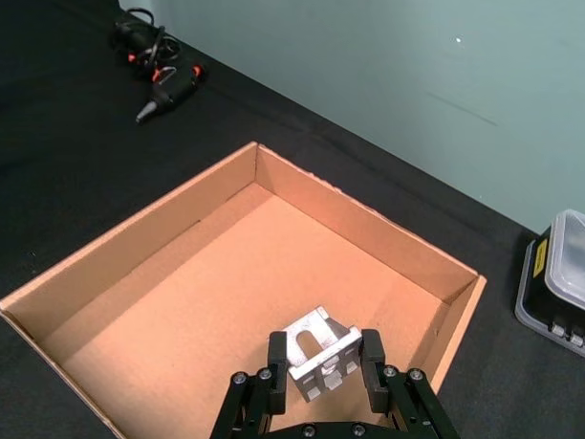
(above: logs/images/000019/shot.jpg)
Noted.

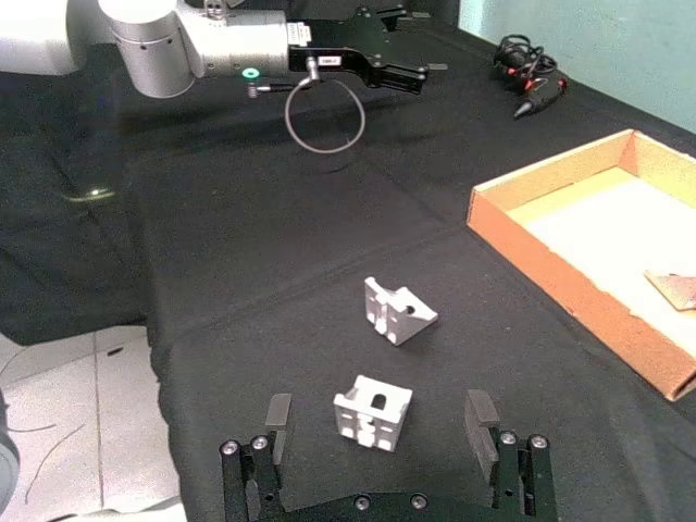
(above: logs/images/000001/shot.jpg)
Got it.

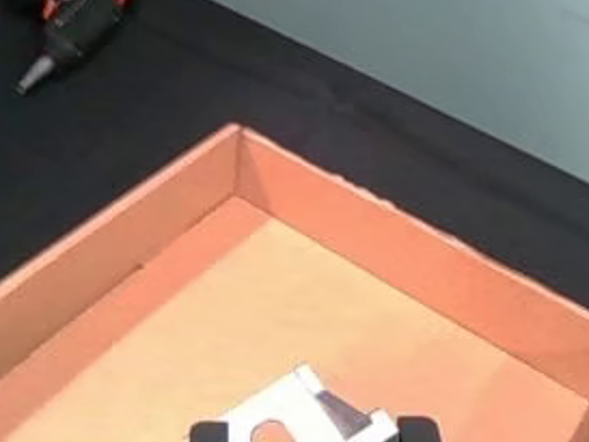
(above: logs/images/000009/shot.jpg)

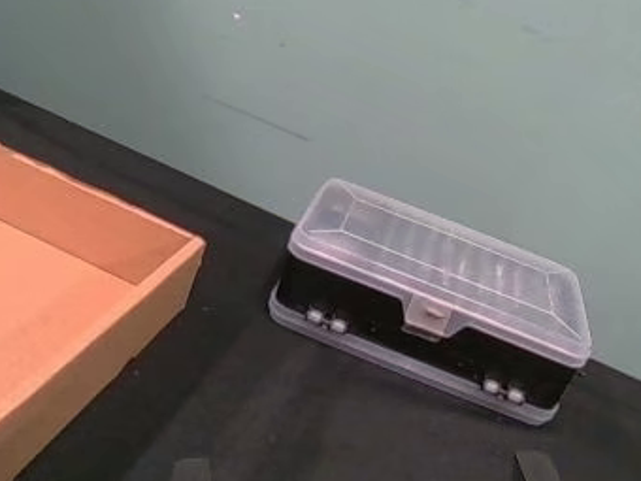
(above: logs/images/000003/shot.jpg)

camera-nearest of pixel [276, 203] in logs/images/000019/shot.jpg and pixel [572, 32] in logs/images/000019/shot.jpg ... pixel [276, 203] in logs/images/000019/shot.jpg
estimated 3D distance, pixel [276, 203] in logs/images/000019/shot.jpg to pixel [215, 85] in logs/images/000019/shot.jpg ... 20 cm
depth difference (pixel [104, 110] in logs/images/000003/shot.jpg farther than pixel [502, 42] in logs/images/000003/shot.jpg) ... 16 cm
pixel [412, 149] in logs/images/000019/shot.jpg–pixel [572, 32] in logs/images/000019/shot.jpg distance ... 28 cm
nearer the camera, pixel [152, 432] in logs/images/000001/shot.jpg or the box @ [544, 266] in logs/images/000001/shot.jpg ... the box @ [544, 266] in logs/images/000001/shot.jpg
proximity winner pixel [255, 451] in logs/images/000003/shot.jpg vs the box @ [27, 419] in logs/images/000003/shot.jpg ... the box @ [27, 419] in logs/images/000003/shot.jpg
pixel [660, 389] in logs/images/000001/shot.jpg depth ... 27 cm
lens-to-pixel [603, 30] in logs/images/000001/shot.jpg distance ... 82 cm
